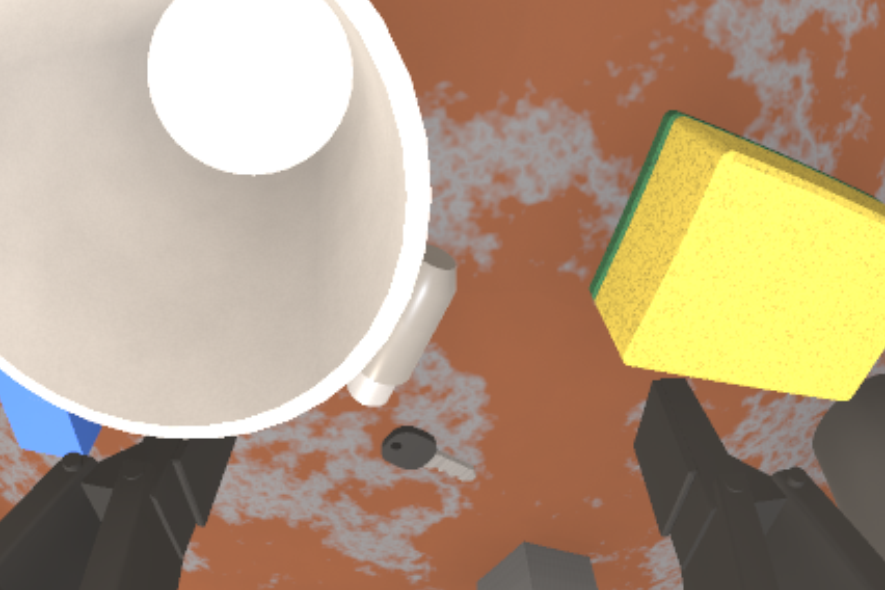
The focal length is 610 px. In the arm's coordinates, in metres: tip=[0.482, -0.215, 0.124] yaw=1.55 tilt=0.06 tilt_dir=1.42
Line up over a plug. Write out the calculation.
Plug: pixel (408, 331)
Where the gripper would land: (430, 334)
Error right in the image ≈ -0.006 m
Error up in the image ≈ 0.003 m
Image right, in the arm's axes = (cos(yaw), sin(yaw)) = (cos(1.55), sin(1.55)) = (0.021, 1.000)
Image up, in the arm's axes = (-sin(yaw), cos(yaw)) = (-1.000, 0.021)
Move = error right × image right + error up × image up = -0.006 × (0.021, 1.000) + 0.003 × (-1.000, 0.021) = (-0.003, -0.006) m
Goal = tip + move = (0.482, -0.215) + (-0.003, -0.006) = (0.479, -0.221) m
Length of the move = √((-0.003)² + (-0.006)²) = 0.007 m
Lined up to begin with (within 0.02 m)? 0.007 < 0.02, so yes
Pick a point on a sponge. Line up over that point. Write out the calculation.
Sponge: pixel (755, 266)
Where the gripper would land: (430, 334)
Error right in the image ≈ 0.081 m
Error up in the image ≈ 0.033 m
Image right, in the arm's axes = (cos(yaw), sin(yaw)) = (cos(1.55), sin(1.55)) = (0.021, 1.000)
Image up, in the arm's axes = (-sin(yaw), cos(yaw)) = (-1.000, 0.021)
Move = error right × image right + error up × image up = 0.081 × (0.021, 1.000) + 0.033 × (-1.000, 0.021) = (-0.031, 0.082) m
Goal = tip + move = (0.482, -0.215) + (-0.031, 0.082) = (0.451, -0.133) m
Length of the move = √((-0.031)² + 0.082²) = 0.088 m
Lined up to begin with (within 0.02 m)? 0.088 ≥ 0.02, so no
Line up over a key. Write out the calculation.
Key: pixel (422, 453)
Where the gripper would land: (430, 334)
Error right in the image ≈ -0.002 m
Error up in the image ≈ -0.063 m
Image right, in the arm's axes = (cos(yaw), sin(yaw)) = (cos(1.55), sin(1.55)) = (0.021, 1.000)
Image up, in the arm's axes = (-sin(yaw), cos(yaw)) = (-1.000, 0.021)
Move = error right × image right + error up × image up = -0.002 × (0.021, 1.000) + (-0.063) × (-1.000, 0.021) = (0.063, -0.003) m
Goal = tip + move = (0.482, -0.215) + (0.063, -0.003) = (0.545, -0.218) m
Length of the move = √(0.063² + (-0.003)²) = 0.063 m
Lined up to begin with (within 0.02 m)? 0.063 ≥ 0.02, so no
